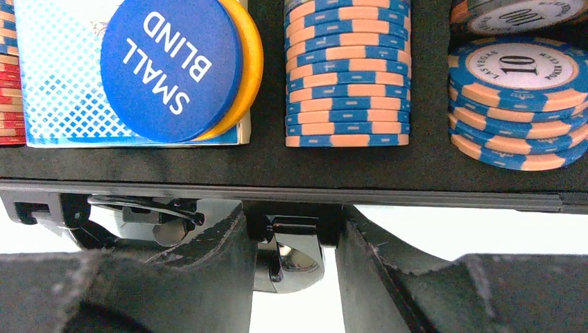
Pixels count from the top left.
- estimated depth of the point at 427,87: 9.0 cm
- the point at 390,225 distance from viewpoint: 14.5 cm
- viewer distance to the point at 503,313: 3.0 cm
- lens-to-point at 375,35 distance: 7.9 cm
- farther one between the point at 44,122 and the point at 393,154: the point at 44,122
- viewer distance to the point at 75,184: 12.1 cm
- spatial distance the point at 390,225 to the point at 44,122: 15.3 cm
